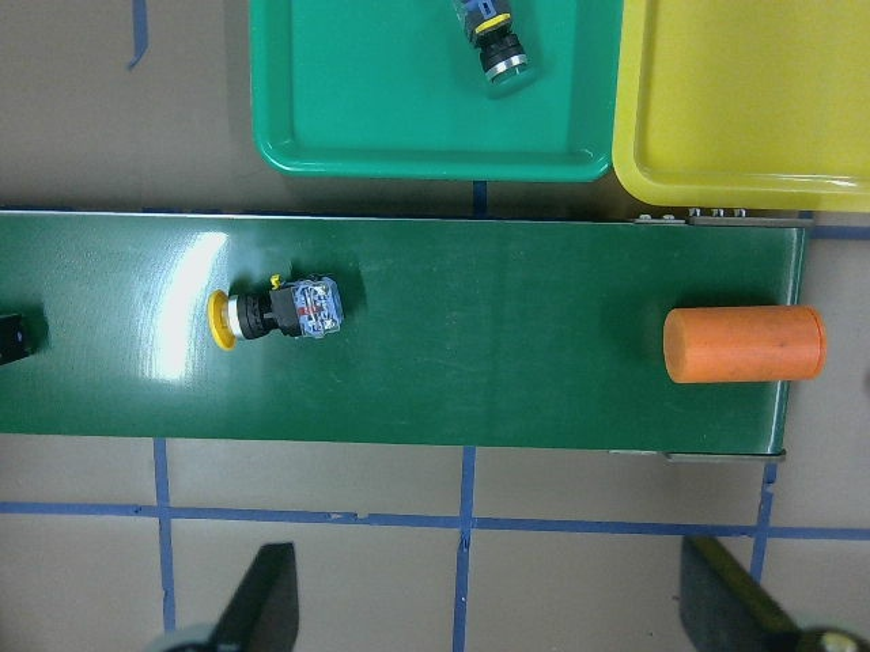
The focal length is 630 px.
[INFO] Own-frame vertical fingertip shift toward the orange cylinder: Up.
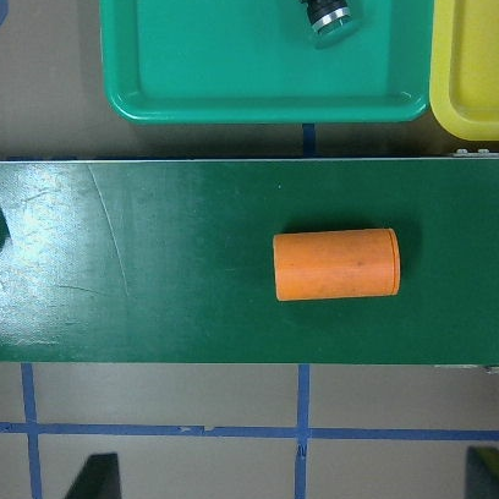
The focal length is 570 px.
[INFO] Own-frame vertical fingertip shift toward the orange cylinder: Up.
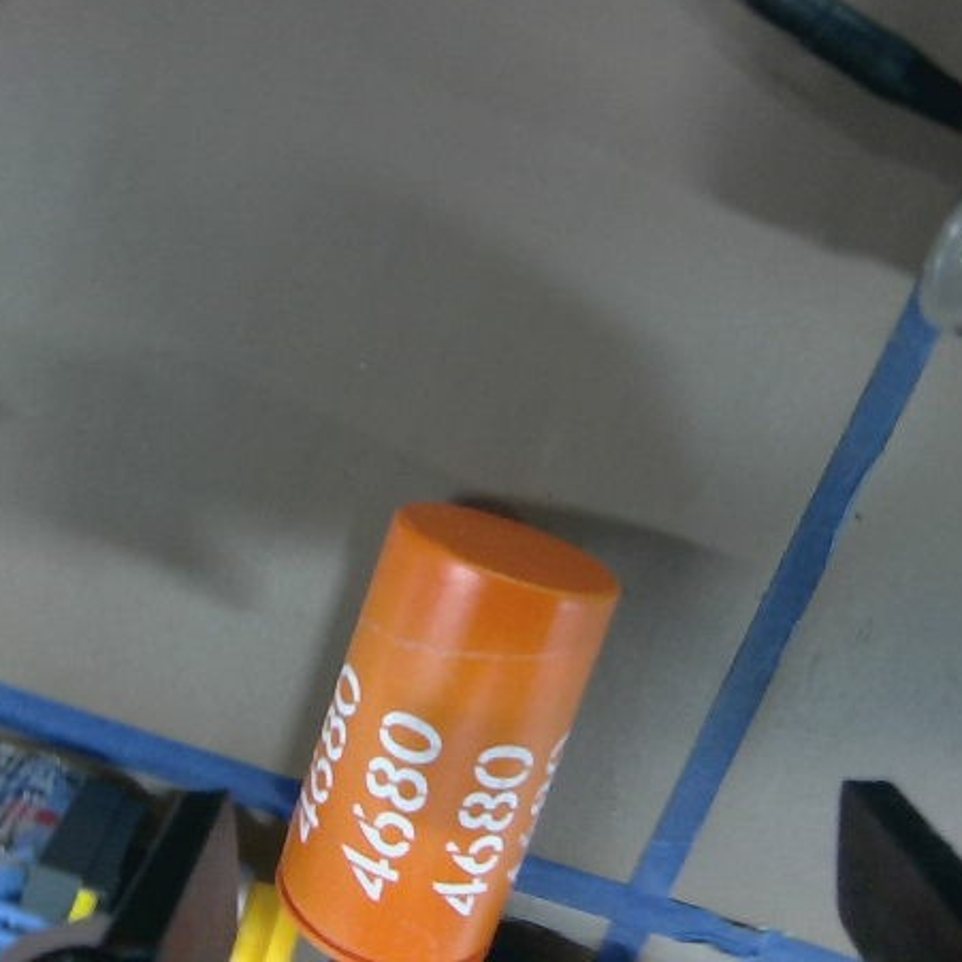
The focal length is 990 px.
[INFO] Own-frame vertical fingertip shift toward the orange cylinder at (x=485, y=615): Up.
